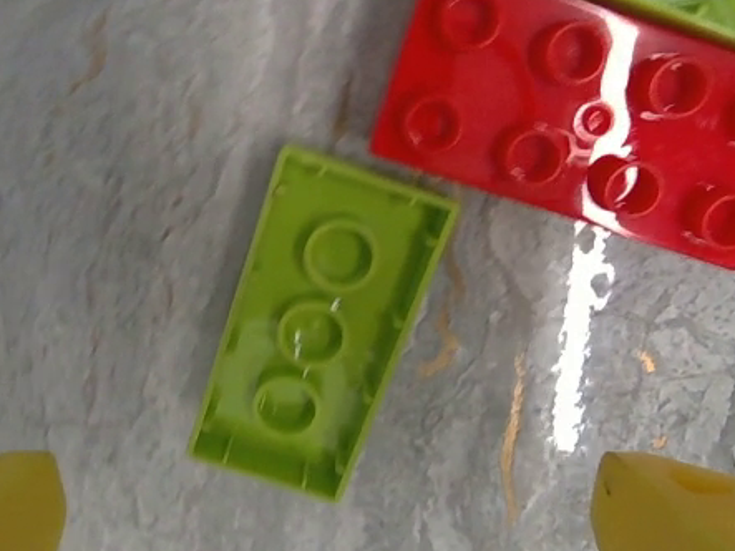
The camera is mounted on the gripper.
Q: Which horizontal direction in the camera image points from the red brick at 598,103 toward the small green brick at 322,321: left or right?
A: Left.
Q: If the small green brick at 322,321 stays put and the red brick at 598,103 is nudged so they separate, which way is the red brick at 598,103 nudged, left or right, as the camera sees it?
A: Right.
